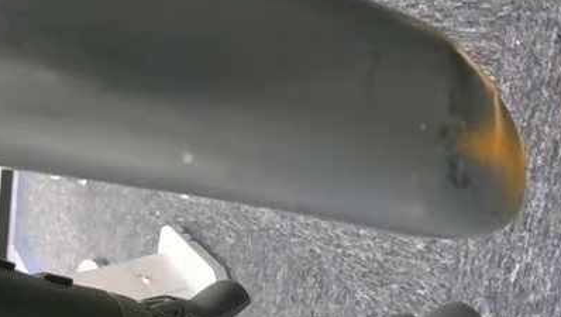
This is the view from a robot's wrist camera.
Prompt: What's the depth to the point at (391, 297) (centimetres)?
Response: about 67.8 centimetres

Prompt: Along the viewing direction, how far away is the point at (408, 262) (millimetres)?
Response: about 659 millimetres

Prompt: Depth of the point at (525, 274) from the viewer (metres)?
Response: about 0.543 metres

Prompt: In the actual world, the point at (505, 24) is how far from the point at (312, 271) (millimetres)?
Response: about 397 millimetres

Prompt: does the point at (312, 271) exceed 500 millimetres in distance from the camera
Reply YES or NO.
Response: YES

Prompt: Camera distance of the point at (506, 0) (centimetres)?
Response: about 56.6 centimetres

